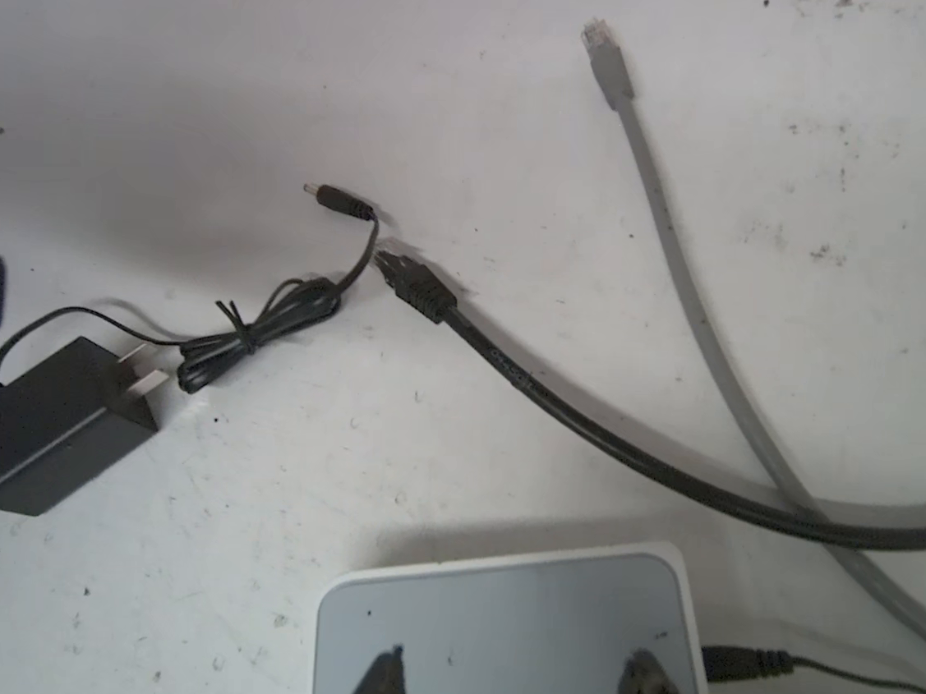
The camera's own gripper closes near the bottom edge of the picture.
Verify: TCP axis passes within 1.9 in of the white switch @ (497, 611). (Y/N)
Y

The white switch @ (497, 611) — how far ahead of the fingertips along the approach axis?
around 1.6 in

How far apart are the fingertips and the thin black power plug @ (744, 663)?
around 3.5 in

